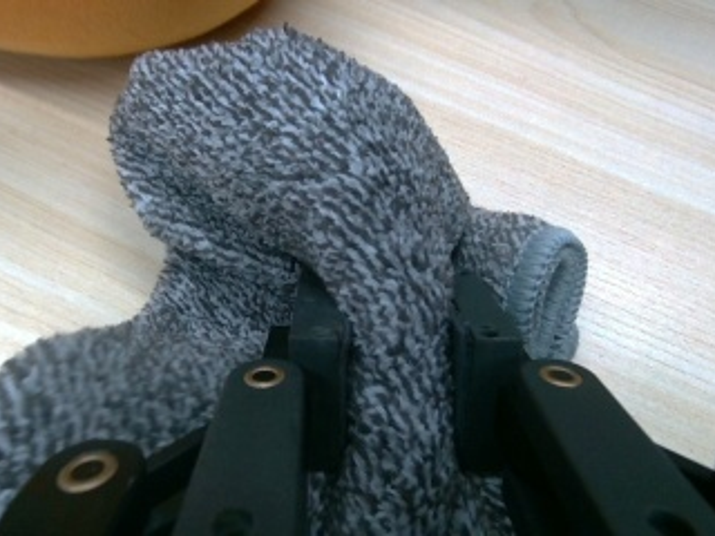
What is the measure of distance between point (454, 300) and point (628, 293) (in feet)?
0.226

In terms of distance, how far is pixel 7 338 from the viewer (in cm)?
11.1

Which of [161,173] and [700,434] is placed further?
[700,434]

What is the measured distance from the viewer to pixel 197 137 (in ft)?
0.270

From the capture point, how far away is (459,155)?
0.142m

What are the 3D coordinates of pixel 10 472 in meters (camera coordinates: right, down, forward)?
(-0.052, 0.031, 0.071)

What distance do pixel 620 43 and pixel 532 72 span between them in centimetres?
3.5

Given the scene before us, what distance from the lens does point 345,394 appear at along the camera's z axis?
0.244ft

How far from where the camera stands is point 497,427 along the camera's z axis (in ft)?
0.245

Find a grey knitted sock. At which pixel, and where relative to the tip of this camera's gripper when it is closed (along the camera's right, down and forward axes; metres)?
(316, 190), offset (-0.012, -0.019, -0.034)

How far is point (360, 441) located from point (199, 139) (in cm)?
5.6

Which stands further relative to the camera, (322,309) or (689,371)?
(689,371)

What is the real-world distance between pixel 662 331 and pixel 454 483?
3.15 inches

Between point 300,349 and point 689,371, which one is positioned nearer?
point 300,349

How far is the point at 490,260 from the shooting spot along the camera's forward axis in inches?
3.67

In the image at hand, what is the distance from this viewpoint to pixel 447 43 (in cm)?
15.9

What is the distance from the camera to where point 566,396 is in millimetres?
65

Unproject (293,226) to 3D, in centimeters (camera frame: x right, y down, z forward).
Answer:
(-1.1, -0.7, 8.0)
